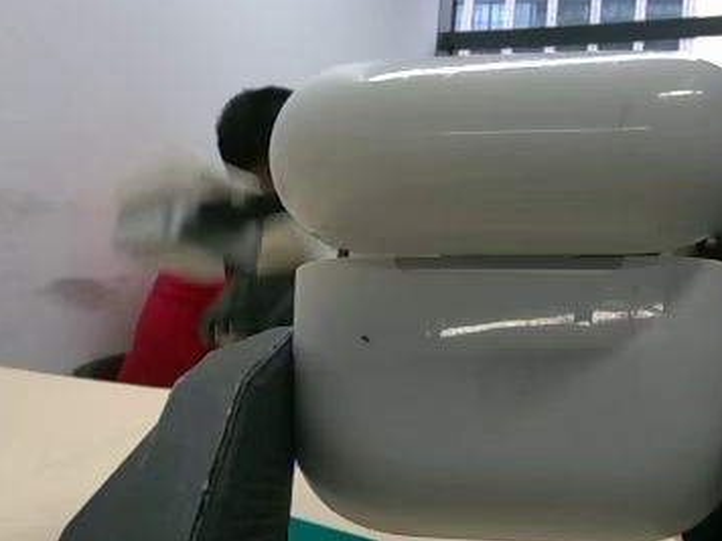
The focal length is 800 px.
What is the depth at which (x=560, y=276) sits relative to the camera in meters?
0.086

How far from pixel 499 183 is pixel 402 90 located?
0.046 ft

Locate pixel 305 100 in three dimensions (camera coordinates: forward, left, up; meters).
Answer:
(0.086, 0.006, 0.018)

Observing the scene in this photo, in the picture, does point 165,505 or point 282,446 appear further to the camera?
point 282,446

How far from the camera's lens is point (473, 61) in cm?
8.5

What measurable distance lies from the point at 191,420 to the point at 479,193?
0.119 ft

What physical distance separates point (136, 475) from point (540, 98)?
52 millimetres

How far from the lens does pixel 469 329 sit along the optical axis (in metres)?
0.087

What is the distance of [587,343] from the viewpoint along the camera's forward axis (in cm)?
8.4

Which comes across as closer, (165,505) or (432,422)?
(165,505)

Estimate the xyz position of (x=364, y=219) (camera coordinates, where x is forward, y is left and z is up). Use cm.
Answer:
(8.7, 0.0, 0.5)

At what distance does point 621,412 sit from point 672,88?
34mm

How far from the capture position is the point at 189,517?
6.3 centimetres

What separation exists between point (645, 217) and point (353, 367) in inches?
1.39

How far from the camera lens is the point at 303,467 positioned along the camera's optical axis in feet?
0.313

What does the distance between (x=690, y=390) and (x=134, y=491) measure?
0.056m

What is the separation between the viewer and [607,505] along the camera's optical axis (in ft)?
0.271

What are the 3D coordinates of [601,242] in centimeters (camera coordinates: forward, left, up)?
(8.4, -2.5, 0.3)

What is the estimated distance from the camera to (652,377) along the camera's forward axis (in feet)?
0.271

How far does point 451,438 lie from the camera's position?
87 millimetres
